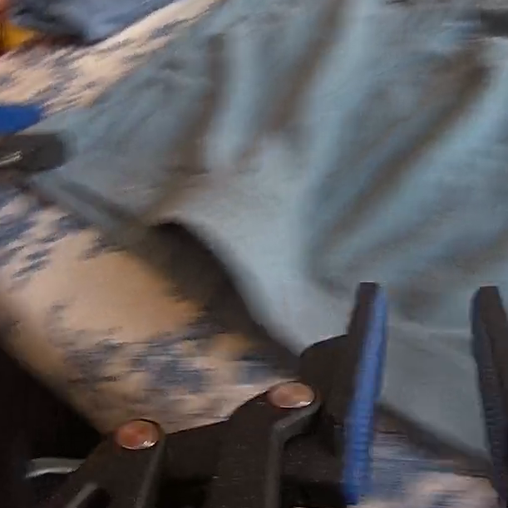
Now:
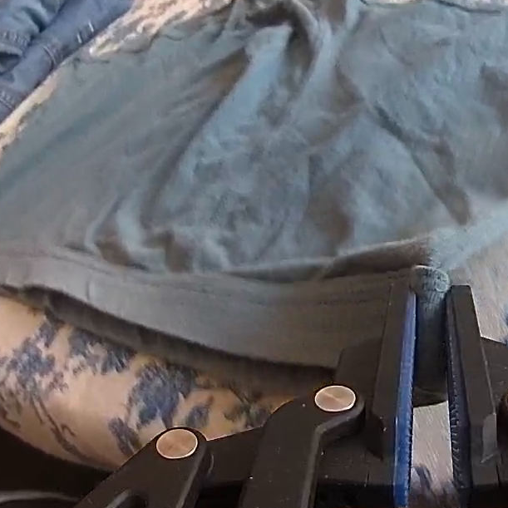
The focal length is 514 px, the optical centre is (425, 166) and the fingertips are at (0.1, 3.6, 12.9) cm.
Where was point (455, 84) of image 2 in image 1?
out of view
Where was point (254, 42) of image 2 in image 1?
[493, 50]
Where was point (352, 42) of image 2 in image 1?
out of view
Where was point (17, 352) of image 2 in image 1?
[152, 348]
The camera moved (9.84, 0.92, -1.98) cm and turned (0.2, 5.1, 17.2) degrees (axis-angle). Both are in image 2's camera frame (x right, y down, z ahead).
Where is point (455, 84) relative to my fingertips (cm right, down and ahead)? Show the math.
In image 1: out of view, so can't triangulate
Depth by eye ≈ 24.2 cm
Right of the camera = (x − centre x) × depth ÷ focal length = (455 − 425) × 24.2 ÷ 514 = 1.4 cm
Down from the camera = (y − centre y) × depth ÷ focal length = (84 − 166) × 24.2 ÷ 514 = -3.9 cm
Offset = (right, down, depth) − fingertips = (1.4, -3.9, 24.2) − (0.1, 3.6, 12.9) = (1.3, -7.5, 11.3) cm
Between the fingers? no
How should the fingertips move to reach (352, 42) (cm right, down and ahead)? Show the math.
In image 1: out of view, so can't triangulate
Depth by eye ≈ 29.0 cm
Right of the camera ≈ -4.2 cm
Down from the camera ≈ -7.2 cm
Offset = (right, down, depth) − fingertips = (-4.2, -7.2, 29.0) − (0.1, 3.6, 12.9) = (-4.3, -10.8, 16.1) cm
Between the fingers? no
